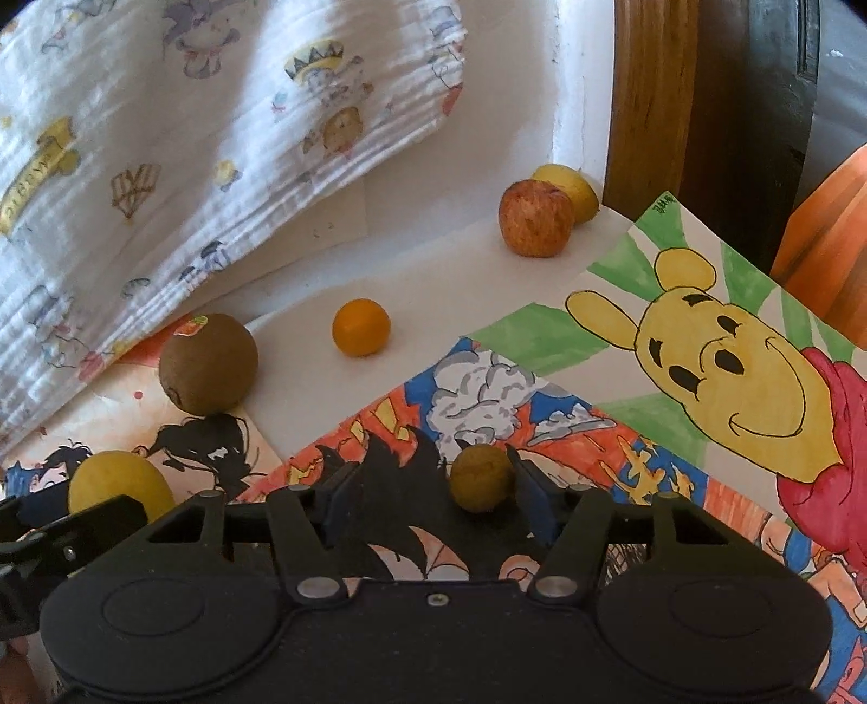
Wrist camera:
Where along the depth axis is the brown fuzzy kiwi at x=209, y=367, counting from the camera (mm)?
~188 millimetres

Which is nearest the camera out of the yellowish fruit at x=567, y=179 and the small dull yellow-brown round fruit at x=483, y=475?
the small dull yellow-brown round fruit

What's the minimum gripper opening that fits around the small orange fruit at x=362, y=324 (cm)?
~3.4 centimetres

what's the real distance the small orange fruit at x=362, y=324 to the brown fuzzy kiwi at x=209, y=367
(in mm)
~89 millimetres

